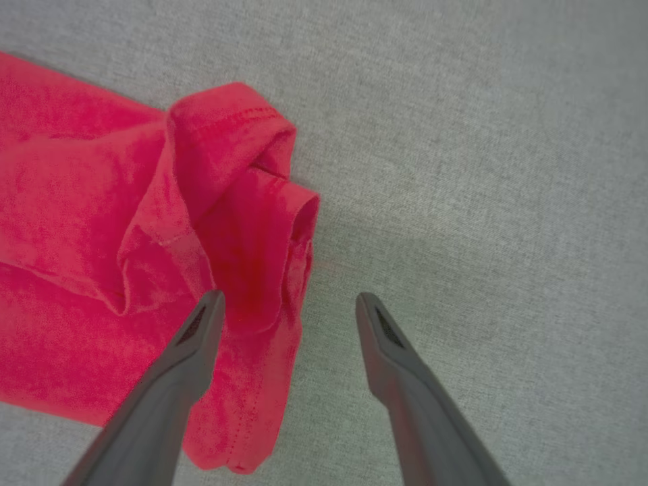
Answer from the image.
larger camera distance the surface at [209, 242] or the surface at [462, 429]: surface at [209, 242]
the surface at [144, 215] observed depth (meters): 0.106
the surface at [603, 217] camera range (meters): 0.187
distance from camera to the surface at [534, 435] (meters): 0.170
the surface at [603, 217] distance from the surface at [144, 215] (meters): 0.222
